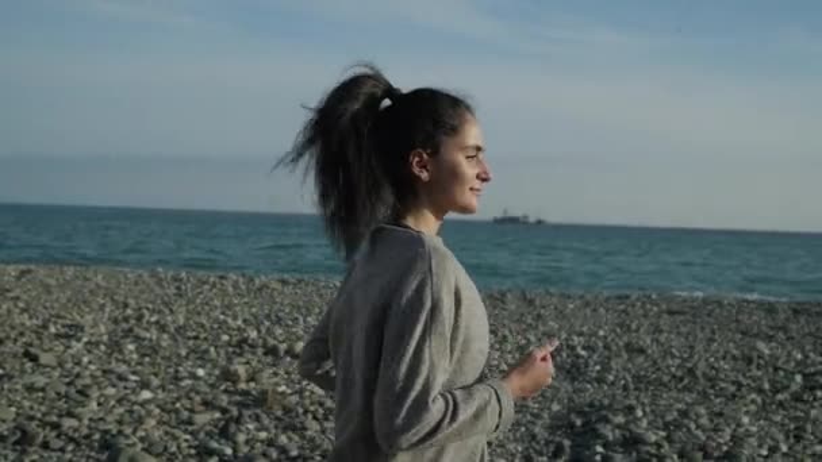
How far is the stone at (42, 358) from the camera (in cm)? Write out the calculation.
Opposite edges: (23, 353), (56, 361)
Actual span ≈ 30.0 cm
Apparent span = √((56 - 23)² + (361 - 353)²) = 34 px
Focal length ≈ 1110 px
Depth = focal length × actual span / apparent span = 1110 × 30.0 / 34 = 979.4 cm
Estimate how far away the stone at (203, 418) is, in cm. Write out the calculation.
Opposite edges: (191, 420), (219, 415)
Actual span ≈ 20.5 cm
Apparent span = √((219 - 191)² + (420 - 415)²) = 28 px
Depth = focal length × actual span / apparent span = 1110 × 20.5 / 28 = 812.7 cm
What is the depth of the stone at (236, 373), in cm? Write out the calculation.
Opposite edges: (221, 374), (247, 374)
Actual span ≈ 22.8 cm
Apparent span = 247 - 221 = 26 px
Depth = focal length × actual span / apparent span = 1110 × 22.8 / 26 = 973.4 cm
